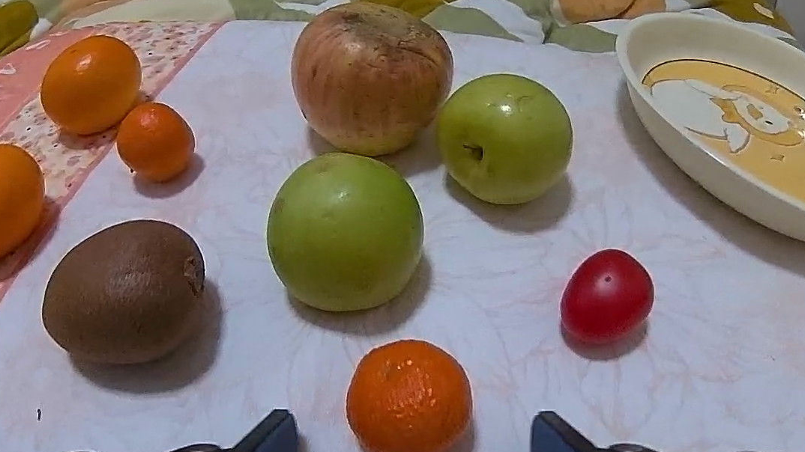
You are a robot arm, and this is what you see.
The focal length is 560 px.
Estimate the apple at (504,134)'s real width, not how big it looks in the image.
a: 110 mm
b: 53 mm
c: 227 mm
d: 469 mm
b
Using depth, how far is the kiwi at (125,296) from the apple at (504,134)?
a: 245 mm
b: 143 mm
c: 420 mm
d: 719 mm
b
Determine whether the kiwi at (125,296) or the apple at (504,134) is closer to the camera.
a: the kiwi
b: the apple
a
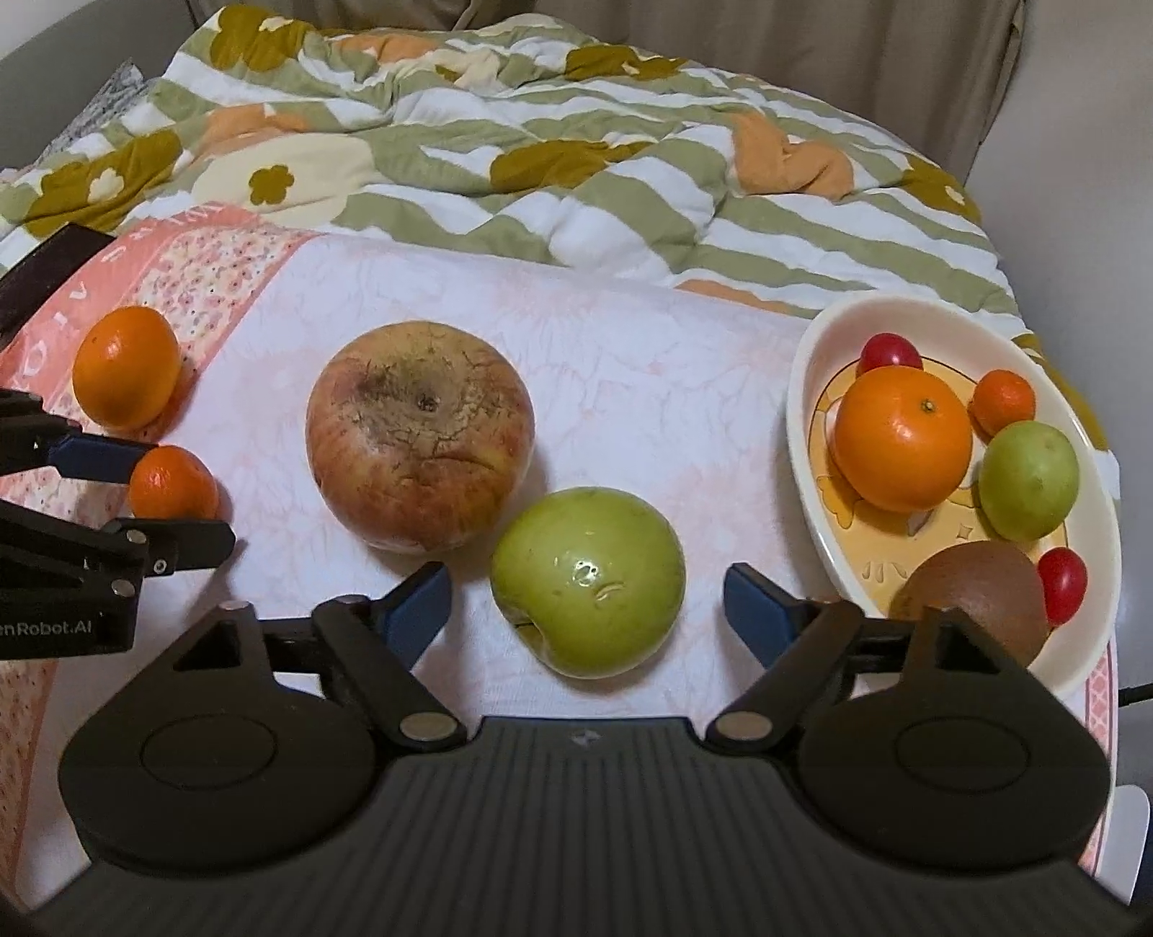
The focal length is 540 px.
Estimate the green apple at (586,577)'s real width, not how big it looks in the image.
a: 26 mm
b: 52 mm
b
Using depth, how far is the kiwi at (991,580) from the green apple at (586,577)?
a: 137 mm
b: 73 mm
a
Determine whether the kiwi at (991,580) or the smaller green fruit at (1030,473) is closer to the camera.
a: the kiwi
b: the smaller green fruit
a
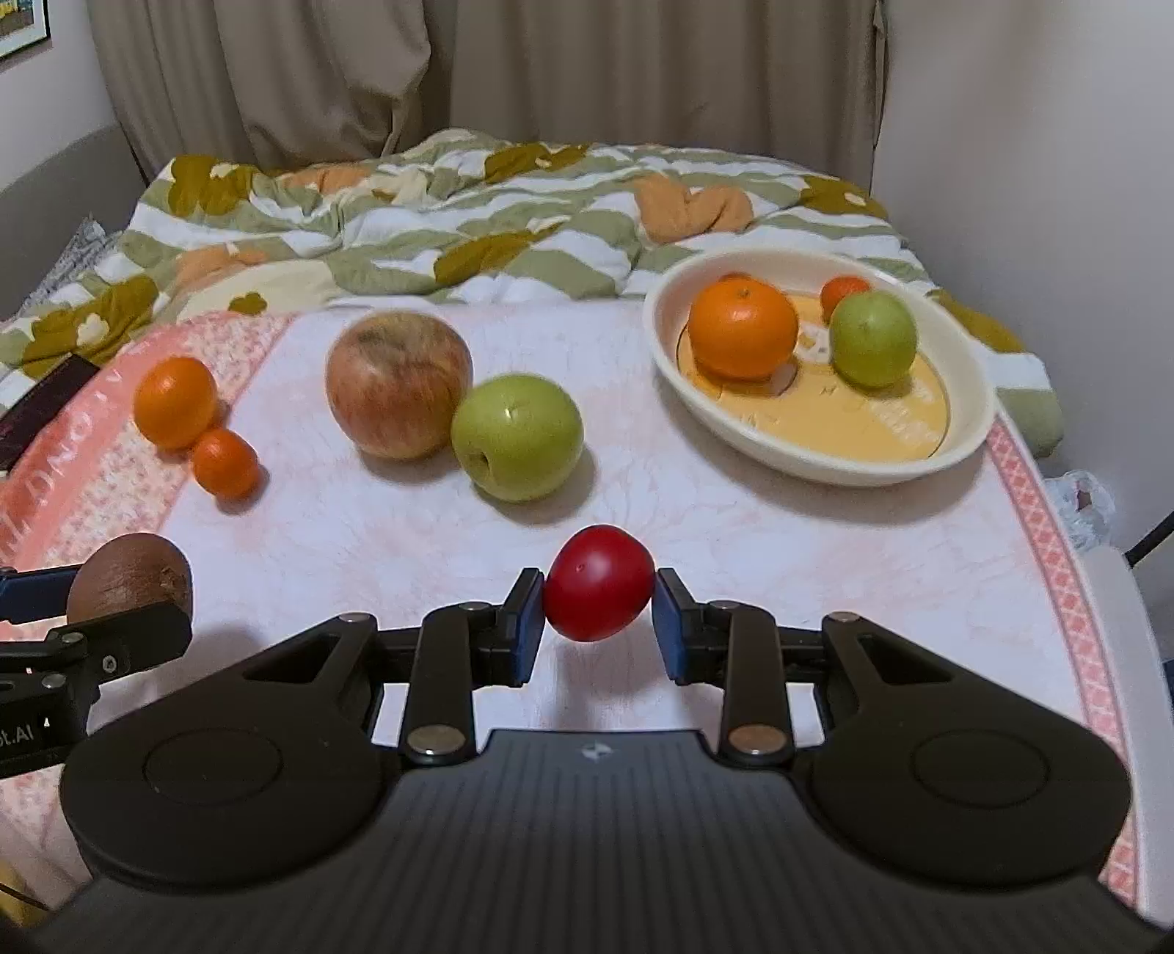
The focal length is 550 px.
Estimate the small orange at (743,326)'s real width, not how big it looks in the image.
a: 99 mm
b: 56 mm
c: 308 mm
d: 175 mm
b
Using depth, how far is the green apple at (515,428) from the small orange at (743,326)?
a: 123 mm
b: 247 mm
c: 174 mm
a
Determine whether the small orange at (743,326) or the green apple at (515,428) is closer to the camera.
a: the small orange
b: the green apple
b
